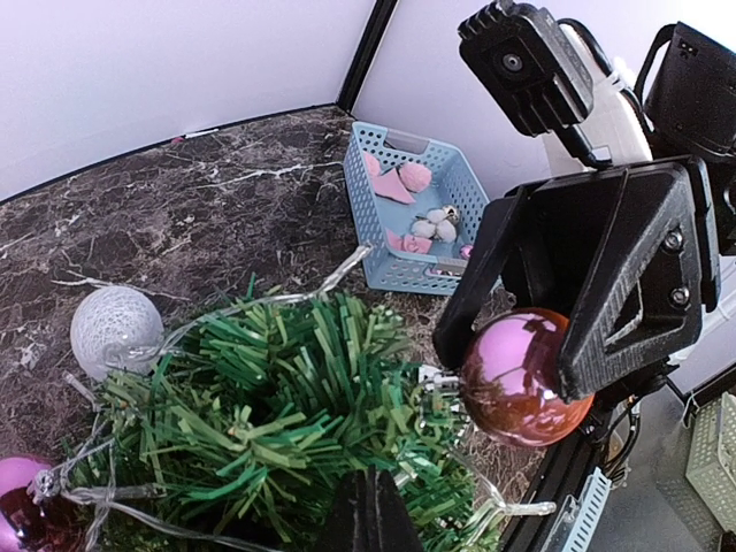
[request] Seen through the front of a slide of this image, which side holds the white woven ball, left or right?
[reply] left
[request] Would lifting the white woven ball straight up in the picture leave it on the left side of the image?
[reply] yes
